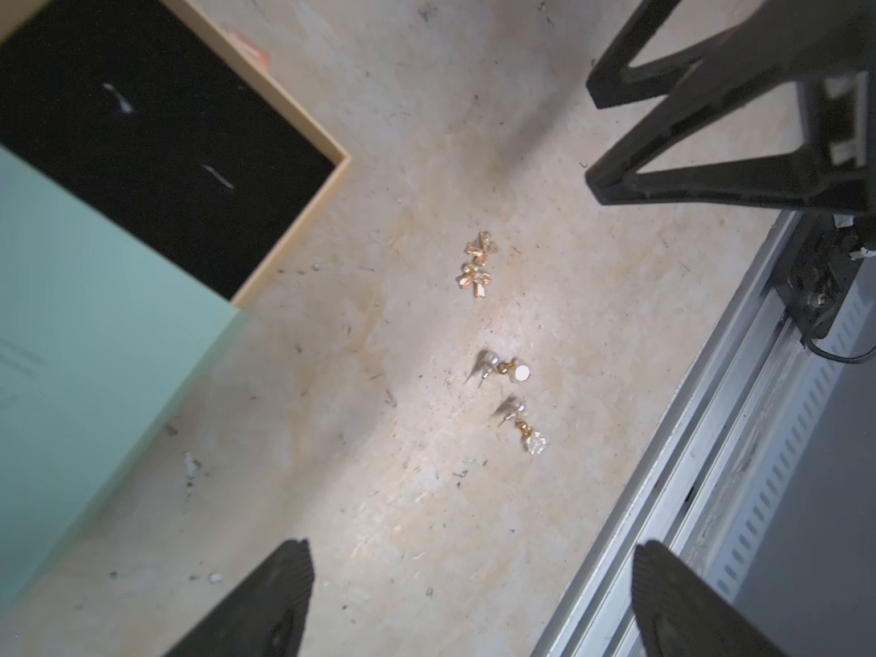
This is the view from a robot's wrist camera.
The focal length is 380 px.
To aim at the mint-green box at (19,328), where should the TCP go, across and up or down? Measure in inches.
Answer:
left by 4.3 / up by 1.9
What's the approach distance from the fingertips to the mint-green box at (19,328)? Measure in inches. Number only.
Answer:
0.9
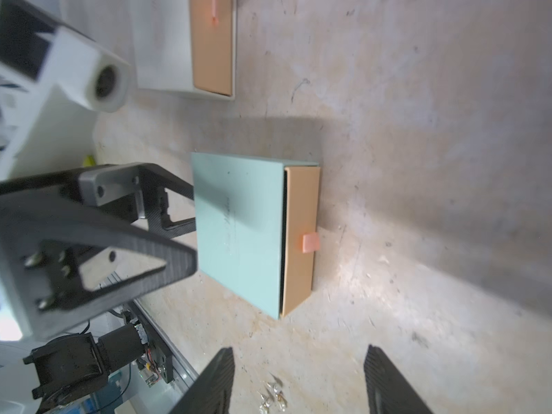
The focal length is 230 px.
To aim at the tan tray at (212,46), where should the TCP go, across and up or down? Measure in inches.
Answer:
left by 2.5 / up by 4.6
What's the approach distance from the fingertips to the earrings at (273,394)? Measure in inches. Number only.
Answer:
2.9
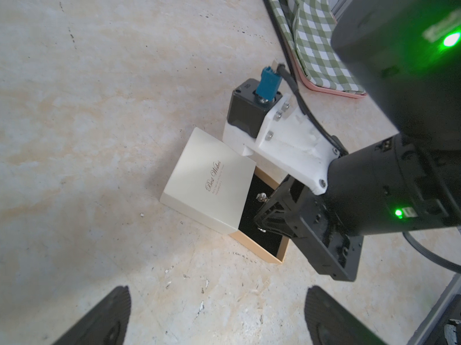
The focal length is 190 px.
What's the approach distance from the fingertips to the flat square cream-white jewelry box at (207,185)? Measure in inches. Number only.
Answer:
5.1
